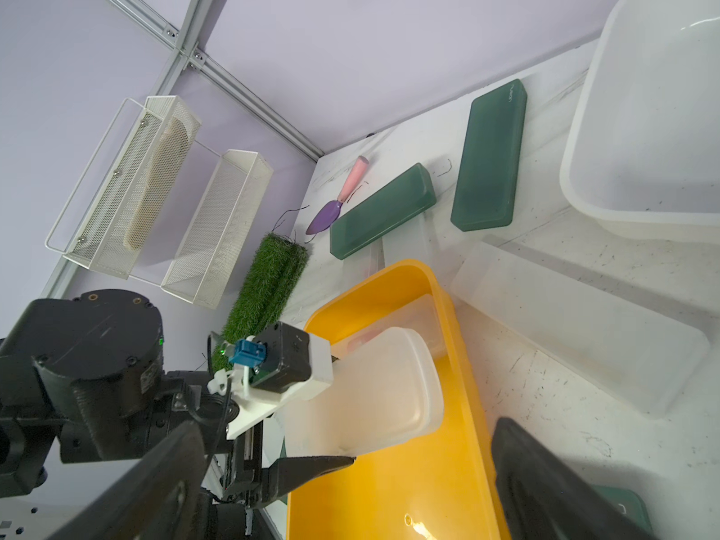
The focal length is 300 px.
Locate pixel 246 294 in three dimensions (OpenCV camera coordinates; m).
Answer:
(-0.266, 0.053, 0.691)

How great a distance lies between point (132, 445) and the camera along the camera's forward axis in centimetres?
19.4

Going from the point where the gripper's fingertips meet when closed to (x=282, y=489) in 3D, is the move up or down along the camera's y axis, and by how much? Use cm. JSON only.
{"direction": "down", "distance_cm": 9.5}

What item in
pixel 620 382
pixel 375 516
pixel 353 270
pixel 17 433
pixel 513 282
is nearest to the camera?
pixel 17 433

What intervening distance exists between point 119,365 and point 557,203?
1.340ft

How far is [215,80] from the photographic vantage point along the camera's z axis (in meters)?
0.704

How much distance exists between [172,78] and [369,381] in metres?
0.747

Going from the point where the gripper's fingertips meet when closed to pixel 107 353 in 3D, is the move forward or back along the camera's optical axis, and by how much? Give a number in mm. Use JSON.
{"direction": "forward", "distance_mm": 55}

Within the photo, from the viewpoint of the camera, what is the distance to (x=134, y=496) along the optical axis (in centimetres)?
6.5

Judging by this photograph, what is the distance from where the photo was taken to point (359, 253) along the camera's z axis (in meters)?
0.523

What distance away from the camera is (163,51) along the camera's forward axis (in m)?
0.637

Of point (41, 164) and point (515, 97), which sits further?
point (41, 164)

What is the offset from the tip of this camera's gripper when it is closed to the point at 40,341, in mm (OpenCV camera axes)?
(-154, -15, 46)

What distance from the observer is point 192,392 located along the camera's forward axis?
213 millimetres

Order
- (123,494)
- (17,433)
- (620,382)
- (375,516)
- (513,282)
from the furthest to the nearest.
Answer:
(375,516) → (513,282) → (620,382) → (17,433) → (123,494)

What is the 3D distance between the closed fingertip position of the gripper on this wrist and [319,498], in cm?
36.5

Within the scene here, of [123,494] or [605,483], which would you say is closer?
[123,494]

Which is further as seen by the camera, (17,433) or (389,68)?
(389,68)

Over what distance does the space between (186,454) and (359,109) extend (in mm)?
713

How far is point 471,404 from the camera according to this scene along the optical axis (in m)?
0.261

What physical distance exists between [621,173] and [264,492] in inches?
16.18

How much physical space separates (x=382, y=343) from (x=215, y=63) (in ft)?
2.516

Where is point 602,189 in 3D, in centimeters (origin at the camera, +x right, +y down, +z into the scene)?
(23.4, -7.3, 30.6)

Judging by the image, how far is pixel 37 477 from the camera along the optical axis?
17.8cm

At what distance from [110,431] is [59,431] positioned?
0.037 metres

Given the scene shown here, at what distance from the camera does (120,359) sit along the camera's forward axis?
152mm

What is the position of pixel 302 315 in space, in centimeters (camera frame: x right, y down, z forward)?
(-12.1, 8.7, 62.7)
